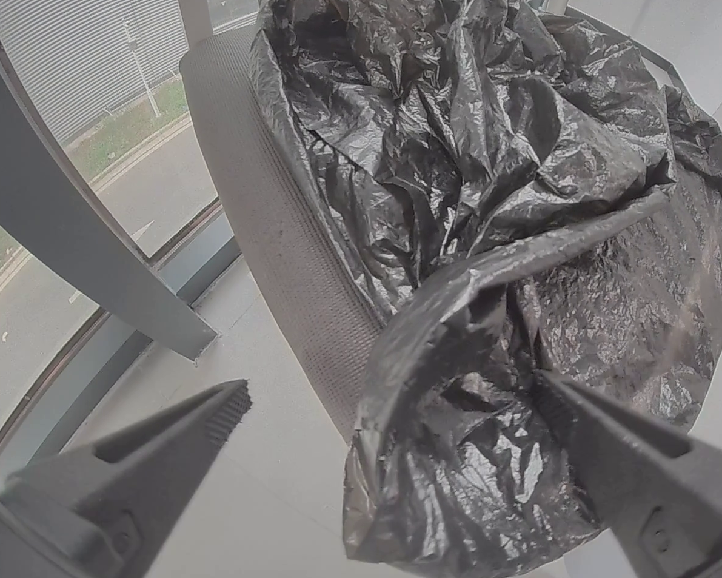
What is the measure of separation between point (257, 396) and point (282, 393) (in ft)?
0.150

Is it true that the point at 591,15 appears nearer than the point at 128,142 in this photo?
No

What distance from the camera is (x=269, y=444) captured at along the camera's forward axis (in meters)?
0.487

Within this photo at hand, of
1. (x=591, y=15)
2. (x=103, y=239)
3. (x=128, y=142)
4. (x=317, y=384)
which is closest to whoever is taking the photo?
(x=317, y=384)

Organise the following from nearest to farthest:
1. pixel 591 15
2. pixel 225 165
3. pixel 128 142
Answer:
pixel 225 165
pixel 128 142
pixel 591 15

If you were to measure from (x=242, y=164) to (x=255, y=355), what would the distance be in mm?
457

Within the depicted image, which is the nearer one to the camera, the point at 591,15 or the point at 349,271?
the point at 349,271

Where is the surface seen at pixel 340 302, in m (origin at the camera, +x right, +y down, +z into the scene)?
(-0.007, 0.005, 0.114)

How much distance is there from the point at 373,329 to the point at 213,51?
24.7cm

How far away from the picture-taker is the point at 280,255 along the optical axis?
4.79 inches

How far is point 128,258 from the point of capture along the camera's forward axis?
0.950 feet

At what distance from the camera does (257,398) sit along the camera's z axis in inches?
20.60

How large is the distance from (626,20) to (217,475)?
3.428 meters

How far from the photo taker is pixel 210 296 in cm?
57.7

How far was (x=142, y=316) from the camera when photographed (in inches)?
13.98

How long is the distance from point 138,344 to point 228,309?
0.174m

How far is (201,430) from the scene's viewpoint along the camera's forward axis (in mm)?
81

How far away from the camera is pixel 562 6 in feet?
4.815

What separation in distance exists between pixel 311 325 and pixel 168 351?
0.543 metres

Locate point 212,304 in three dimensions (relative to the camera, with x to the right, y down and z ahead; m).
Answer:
(-0.279, 0.035, 0.572)

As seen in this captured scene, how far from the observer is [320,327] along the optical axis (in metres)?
0.112

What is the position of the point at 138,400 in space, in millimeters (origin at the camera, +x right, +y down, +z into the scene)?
(-387, 209, 487)
